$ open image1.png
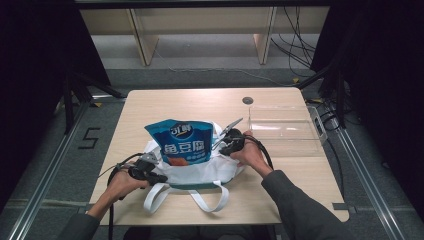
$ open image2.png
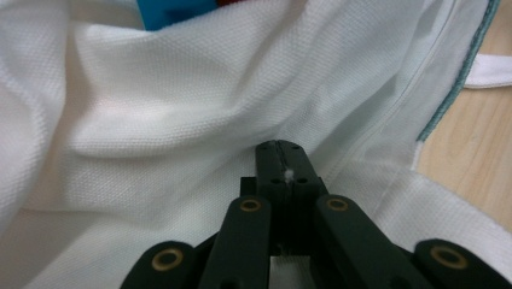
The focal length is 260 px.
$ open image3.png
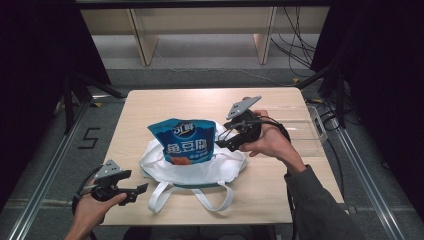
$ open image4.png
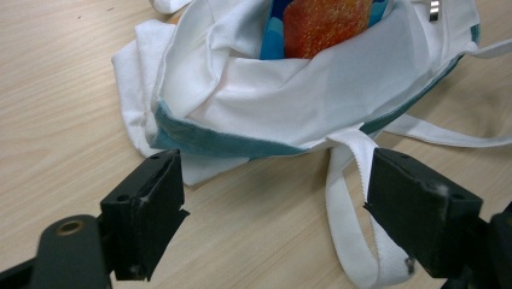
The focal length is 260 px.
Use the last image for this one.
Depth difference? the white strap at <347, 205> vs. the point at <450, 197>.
125 millimetres.
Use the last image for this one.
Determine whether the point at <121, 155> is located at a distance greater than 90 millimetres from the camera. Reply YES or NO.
YES.
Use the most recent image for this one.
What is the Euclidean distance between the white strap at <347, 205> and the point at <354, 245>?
28 millimetres.
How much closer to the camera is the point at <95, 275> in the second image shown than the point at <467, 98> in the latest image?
158 millimetres.
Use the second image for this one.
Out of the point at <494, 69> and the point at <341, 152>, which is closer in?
The point at <341, 152>.
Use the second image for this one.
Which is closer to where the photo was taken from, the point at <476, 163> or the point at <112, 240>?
The point at <112, 240>.
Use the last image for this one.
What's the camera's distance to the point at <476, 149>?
229 millimetres.
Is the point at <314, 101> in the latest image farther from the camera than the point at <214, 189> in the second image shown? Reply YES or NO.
YES.
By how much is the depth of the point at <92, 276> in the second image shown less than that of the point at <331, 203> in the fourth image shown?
82 millimetres.
